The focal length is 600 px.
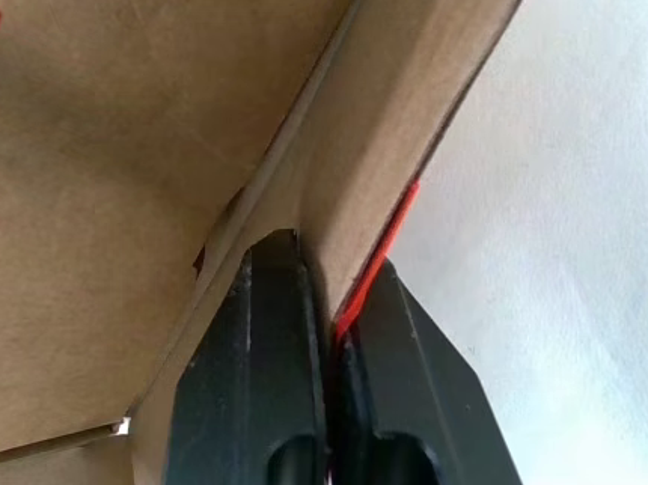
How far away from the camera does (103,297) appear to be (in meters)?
0.10

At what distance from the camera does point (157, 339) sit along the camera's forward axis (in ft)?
0.40

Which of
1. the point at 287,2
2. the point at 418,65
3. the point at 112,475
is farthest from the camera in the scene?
the point at 112,475

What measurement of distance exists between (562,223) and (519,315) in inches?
0.76

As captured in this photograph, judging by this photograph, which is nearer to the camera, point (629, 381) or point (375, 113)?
point (375, 113)

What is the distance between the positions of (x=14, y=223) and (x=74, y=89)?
0.02 meters

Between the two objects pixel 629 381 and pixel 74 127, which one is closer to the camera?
pixel 74 127

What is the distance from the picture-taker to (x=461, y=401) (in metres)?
0.07

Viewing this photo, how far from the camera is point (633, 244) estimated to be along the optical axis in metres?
0.11

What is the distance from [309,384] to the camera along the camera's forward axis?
0.06 meters

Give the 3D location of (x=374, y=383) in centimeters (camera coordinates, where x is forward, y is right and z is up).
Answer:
(6.3, 0.5, -1.4)

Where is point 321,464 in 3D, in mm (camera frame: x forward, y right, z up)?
(61, 0, -22)

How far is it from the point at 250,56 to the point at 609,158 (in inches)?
2.61

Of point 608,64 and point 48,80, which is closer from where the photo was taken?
point 48,80

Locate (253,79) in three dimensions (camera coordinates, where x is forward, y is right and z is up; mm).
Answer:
(91, -11, 26)

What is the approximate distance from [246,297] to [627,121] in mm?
77

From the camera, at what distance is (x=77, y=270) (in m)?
0.10

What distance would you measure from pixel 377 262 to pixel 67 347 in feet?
0.23

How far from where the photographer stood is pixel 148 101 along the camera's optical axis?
81mm

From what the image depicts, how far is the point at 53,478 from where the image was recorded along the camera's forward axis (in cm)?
12.4

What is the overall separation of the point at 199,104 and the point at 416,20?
0.121 feet

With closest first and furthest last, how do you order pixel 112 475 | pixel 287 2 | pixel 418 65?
pixel 418 65 → pixel 287 2 → pixel 112 475

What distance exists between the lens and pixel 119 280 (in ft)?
0.34
